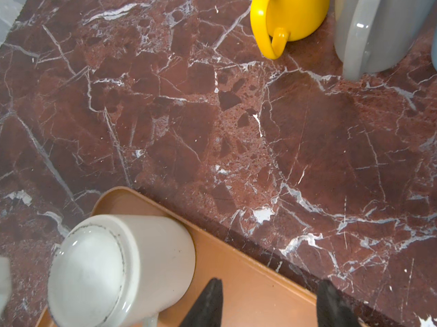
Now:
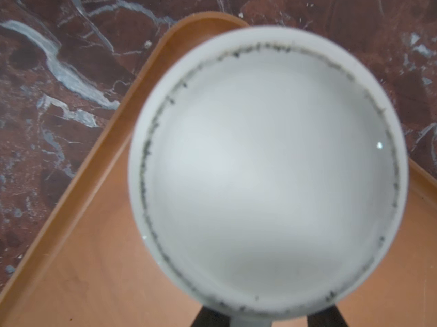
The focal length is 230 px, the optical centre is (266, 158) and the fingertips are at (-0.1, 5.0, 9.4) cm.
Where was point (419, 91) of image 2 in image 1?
[226, 193]
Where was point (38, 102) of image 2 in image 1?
[51, 247]
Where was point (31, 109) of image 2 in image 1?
[48, 252]
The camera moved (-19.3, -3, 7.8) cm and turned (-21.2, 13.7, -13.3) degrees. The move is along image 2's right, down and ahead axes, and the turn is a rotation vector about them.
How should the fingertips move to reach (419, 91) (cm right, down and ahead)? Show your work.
In image 1: (226, 193)
Lens distortion: small
Corrected for the turn = (226, 193) rotated by (21.2, -13.7, 13.3) degrees = (167, 88)
Shift in x = 167 − 419 = -252 px
Pixels from centre = 167 − 266 = -99 px
Depth = (focal length × move right − pixels from centre × move ahead) ÷ shift = (230 × (-19.3) − (-99) × 7.8) ÷ (-252) = (-4439 − (-772.2)) ÷ (-252) = -3666.8 ÷ (-252) = 14.6 cm
Right of the camera ≈ 9.8 cm
Down from the camera ≈ -4.0 cm
From the fingertips = (right, down, depth) − fingertips = (9.8, -4.0, 14.6) − (-0.1, 5.0, 9.4) = (9.9, -9.0, 5.2) cm
Between the fingers? no
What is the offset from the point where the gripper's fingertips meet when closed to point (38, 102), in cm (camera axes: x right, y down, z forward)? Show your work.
In image 1: (51, 247)
Lens distortion: small
Corrected for the turn = (51, 247) rotated by (21.2, -13.7, 13.3) degrees = (-81, 99)
Shift in x = -81 − 38 = -119 px
Pixels from centre = -81 − 266 = -347 px
Depth = (focal length × move right − pixels from centre × move ahead) ÷ shift = (230 × (-19.3) − (-347) × 7.8) ÷ (-119) = (-4439 − (-2706.6)) ÷ (-119) = -1732.4 ÷ (-119) = 14.6 cm
Right of the camera ≈ -14.5 cm
Down from the camera ≈ -3.3 cm
From the fingertips = (right, down, depth) − fingertips = (-14.5, -3.3, 14.6) − (-0.1, 5.0, 9.4) = (-14.4, -8.3, 5.2) cm
Between the fingers? no
